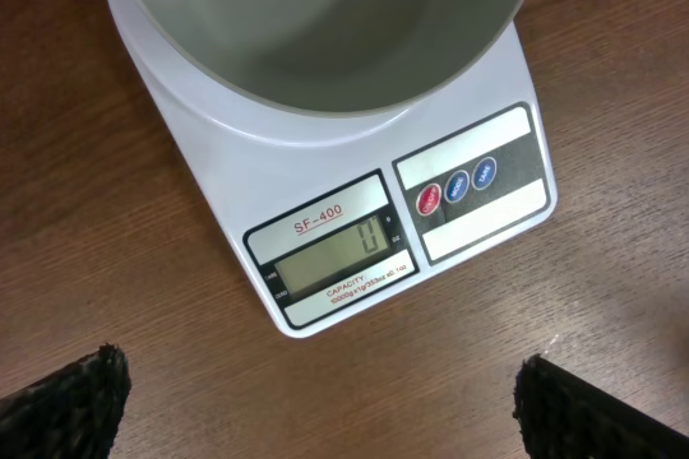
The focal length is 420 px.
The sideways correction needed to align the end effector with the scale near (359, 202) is 1.4cm to the right.
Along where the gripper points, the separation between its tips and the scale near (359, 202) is 10.3cm.
